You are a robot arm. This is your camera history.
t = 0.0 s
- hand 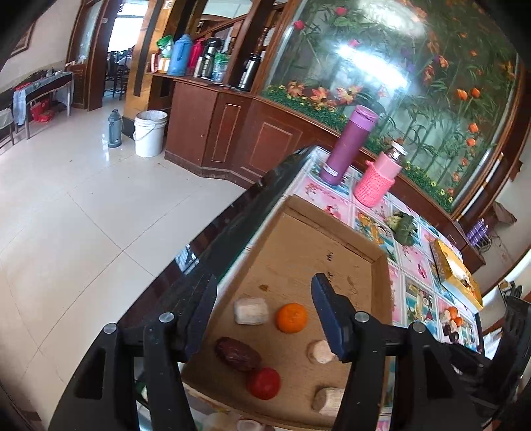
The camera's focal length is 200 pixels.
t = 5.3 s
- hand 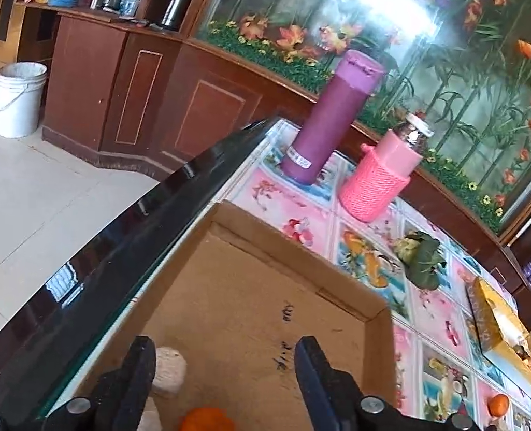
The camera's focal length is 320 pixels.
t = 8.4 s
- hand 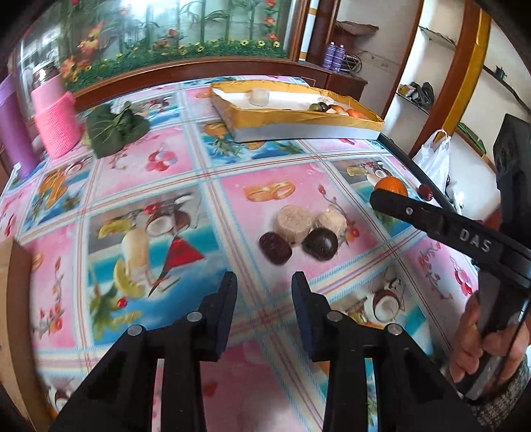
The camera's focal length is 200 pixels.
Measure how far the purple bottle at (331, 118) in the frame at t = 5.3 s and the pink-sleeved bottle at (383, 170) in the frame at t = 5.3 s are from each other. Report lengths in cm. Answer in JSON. {"answer_cm": 10.7}
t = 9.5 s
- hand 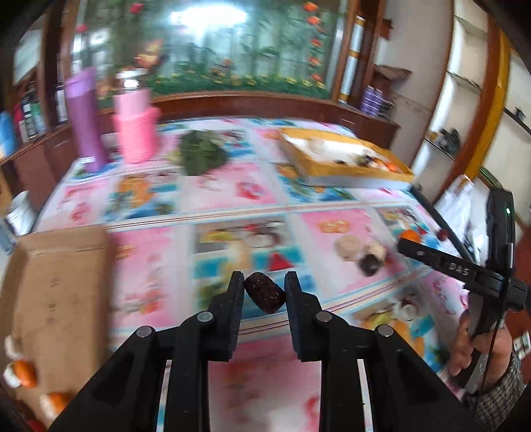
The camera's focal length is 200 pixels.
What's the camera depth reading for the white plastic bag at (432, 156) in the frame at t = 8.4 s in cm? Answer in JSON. {"answer_cm": 68.5}
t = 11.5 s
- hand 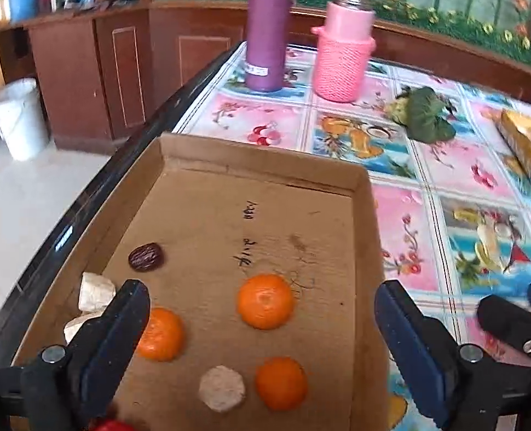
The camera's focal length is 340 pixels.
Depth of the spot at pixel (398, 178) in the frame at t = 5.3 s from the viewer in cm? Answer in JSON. {"answer_cm": 45.1}
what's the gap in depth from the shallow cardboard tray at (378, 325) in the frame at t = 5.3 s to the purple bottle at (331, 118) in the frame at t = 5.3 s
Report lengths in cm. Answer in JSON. {"answer_cm": 14.3}
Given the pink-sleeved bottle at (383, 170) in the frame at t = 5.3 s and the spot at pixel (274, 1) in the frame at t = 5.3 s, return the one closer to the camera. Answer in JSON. {"answer": "pink-sleeved bottle at (383, 170) in the frame at t = 5.3 s"}
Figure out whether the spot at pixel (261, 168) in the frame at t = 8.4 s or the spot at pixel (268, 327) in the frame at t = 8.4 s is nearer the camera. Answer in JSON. {"answer": "spot at pixel (268, 327) in the frame at t = 8.4 s"}
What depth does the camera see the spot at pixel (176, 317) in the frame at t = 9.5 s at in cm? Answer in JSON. {"answer_cm": 16.3}
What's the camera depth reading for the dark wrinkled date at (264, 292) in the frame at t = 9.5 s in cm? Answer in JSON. {"answer_cm": 11.1}
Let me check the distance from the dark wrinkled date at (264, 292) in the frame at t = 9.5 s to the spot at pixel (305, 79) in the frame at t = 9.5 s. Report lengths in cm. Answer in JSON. {"answer_cm": 145.8}
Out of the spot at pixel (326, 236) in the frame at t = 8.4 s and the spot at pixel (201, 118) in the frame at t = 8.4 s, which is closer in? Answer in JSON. {"answer": "spot at pixel (326, 236) in the frame at t = 8.4 s"}
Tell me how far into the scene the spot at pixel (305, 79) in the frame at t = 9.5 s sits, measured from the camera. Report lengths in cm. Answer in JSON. {"answer_cm": 111.6}
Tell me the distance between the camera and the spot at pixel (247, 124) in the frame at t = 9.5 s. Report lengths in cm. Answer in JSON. {"answer_cm": 48.1}
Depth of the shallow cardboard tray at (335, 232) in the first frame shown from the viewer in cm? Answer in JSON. {"answer_cm": 33.6}
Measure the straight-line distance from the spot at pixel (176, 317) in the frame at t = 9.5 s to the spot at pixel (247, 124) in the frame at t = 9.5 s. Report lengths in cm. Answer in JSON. {"answer_cm": 47.0}
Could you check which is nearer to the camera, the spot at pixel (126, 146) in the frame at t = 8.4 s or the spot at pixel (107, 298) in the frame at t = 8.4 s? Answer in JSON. {"answer": "spot at pixel (107, 298) in the frame at t = 8.4 s"}
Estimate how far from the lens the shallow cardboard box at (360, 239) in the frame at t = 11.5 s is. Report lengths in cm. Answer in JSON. {"answer_cm": 26.8}
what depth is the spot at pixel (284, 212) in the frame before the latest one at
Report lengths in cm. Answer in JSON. {"answer_cm": 28.2}
